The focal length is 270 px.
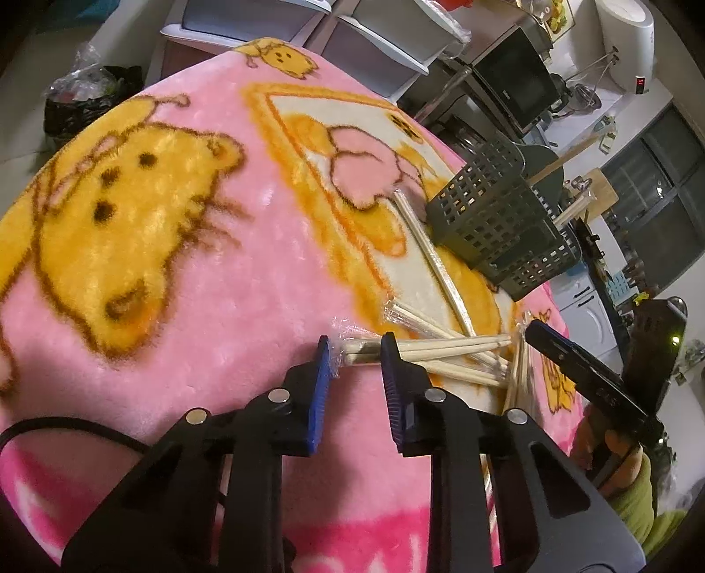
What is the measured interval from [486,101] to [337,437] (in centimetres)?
103.0

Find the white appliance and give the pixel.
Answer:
[625, 39]

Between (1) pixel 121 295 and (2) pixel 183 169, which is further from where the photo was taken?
(2) pixel 183 169

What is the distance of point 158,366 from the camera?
0.262 ft

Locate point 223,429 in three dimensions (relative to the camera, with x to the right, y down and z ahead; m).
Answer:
(-0.036, 0.041, 0.061)

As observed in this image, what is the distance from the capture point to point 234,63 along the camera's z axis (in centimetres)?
23.2

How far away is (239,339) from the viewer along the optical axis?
10.6 centimetres

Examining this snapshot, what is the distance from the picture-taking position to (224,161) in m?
0.149

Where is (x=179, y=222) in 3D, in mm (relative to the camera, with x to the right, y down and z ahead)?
(-85, -29, 113)

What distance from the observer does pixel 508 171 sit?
19.3 cm

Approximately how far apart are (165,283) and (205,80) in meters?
0.224

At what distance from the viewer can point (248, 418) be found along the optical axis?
0.066 metres

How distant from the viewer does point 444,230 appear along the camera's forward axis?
0.811 feet

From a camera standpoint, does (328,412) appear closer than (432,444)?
No

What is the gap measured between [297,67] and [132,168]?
1.188 ft

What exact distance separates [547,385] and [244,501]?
0.379 metres

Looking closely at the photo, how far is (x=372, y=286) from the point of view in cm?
17.0

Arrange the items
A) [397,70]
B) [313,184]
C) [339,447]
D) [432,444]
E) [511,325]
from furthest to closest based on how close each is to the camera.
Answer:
[397,70] > [511,325] > [313,184] > [339,447] > [432,444]
